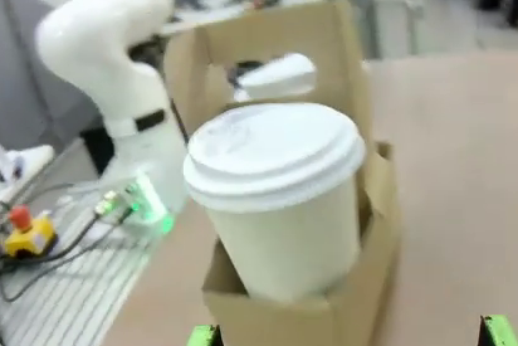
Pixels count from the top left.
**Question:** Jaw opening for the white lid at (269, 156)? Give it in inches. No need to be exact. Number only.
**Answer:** 4

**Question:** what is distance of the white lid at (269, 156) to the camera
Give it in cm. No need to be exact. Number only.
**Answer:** 21

